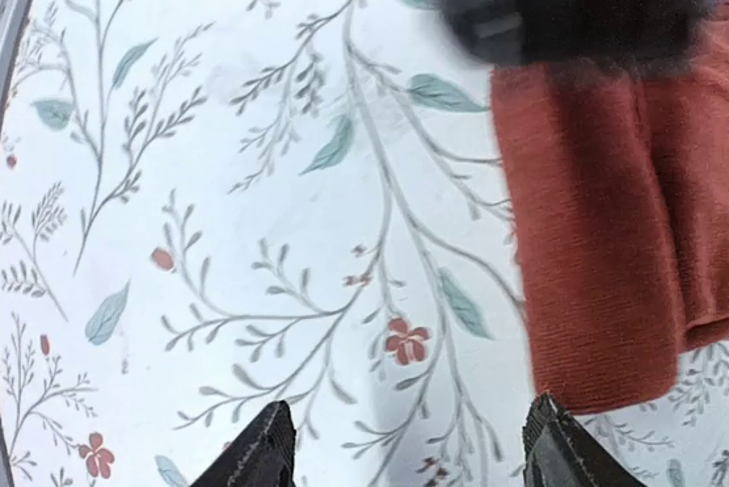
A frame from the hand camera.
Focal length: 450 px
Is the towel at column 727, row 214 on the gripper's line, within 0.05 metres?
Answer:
no
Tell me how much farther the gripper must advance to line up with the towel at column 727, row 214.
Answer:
5.4 centimetres
